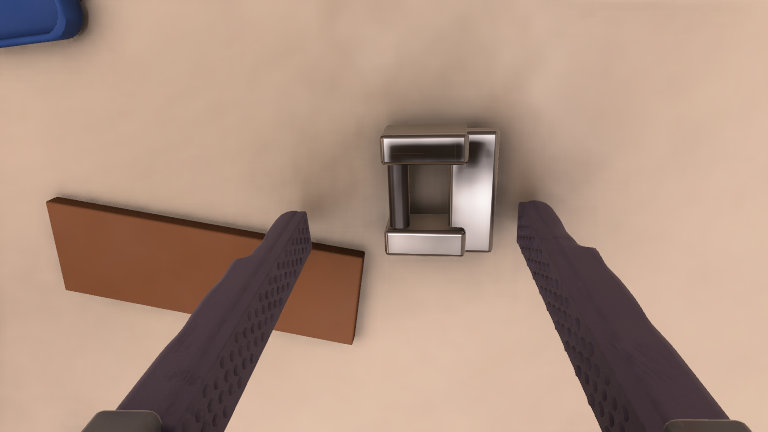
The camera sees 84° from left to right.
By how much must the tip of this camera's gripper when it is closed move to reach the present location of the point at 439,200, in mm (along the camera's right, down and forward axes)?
(13, -10, 11)

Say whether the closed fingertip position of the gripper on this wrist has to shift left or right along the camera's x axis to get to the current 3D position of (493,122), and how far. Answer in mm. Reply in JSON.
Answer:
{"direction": "right", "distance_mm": 31}

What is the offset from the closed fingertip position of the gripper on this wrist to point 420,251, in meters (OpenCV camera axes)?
(0.004, 0.010, 0.002)

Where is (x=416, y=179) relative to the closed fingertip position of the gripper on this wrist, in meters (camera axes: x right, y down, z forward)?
(0.003, -0.019, 0.009)

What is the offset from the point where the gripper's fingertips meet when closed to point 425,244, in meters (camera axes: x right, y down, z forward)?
(0.006, 0.007, 0.000)

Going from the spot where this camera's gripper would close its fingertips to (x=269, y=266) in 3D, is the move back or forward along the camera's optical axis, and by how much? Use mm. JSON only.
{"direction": "back", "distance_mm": 38}

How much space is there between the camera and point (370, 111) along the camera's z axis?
168mm

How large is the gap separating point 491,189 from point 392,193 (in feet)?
0.122

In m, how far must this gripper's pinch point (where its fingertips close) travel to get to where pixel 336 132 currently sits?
0.048

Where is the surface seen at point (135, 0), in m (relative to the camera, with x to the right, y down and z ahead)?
(-0.094, -0.082, 0.162)

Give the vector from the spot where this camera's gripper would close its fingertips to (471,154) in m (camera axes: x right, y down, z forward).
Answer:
(0.021, -0.026, -0.013)

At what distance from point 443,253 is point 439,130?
4.8 centimetres

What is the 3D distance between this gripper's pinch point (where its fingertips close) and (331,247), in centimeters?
4.3

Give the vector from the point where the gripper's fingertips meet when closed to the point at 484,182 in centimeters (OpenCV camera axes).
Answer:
(2.7, -1.6, -0.9)

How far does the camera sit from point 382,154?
0.511ft

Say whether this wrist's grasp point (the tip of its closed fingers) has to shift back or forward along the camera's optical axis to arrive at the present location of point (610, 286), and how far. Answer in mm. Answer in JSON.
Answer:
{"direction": "back", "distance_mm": 63}

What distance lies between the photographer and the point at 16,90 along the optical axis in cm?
18.4

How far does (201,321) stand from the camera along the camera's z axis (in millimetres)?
106

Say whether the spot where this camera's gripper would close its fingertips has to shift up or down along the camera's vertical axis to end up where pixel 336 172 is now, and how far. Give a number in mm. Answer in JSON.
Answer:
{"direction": "up", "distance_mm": 22}

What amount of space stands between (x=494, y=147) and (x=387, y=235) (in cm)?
5.2
